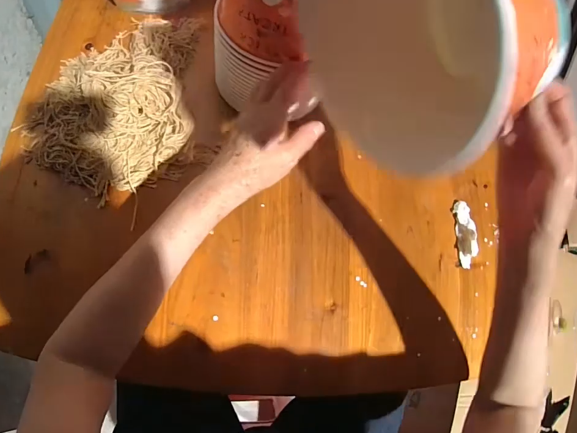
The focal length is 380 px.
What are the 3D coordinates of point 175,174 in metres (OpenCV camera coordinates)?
(-0.145, -0.054, 0.467)

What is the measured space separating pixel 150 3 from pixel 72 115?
0.242 meters

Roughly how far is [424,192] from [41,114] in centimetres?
57.1

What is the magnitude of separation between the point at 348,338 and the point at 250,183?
0.789 ft

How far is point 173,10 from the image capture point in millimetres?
543

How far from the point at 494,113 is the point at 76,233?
1.475 feet

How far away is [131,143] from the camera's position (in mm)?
442

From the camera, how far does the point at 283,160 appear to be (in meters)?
0.353

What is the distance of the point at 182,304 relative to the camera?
0.420m

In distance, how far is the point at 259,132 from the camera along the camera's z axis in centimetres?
34.8

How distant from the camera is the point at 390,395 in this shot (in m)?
0.464

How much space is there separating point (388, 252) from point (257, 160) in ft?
0.844

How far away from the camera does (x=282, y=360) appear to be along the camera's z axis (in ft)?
1.391

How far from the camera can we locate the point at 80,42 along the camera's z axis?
50.1 centimetres

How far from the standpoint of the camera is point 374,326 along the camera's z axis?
1.497 feet

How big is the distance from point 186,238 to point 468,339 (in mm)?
414

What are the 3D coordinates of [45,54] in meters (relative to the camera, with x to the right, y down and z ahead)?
(-0.384, -0.262, 0.474)

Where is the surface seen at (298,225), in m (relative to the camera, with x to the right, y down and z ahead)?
(0.013, 0.011, 0.482)
